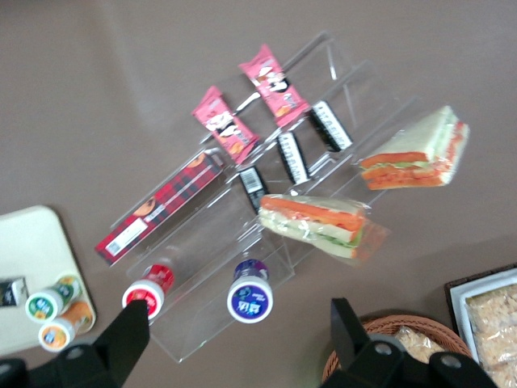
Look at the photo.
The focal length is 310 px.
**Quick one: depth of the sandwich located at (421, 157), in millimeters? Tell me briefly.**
The z-distance from the camera to the sandwich located at (421, 157) is 331mm.

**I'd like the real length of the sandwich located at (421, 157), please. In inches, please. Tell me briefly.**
Tip to tip, the sandwich located at (421, 157) measures about 5.7in.

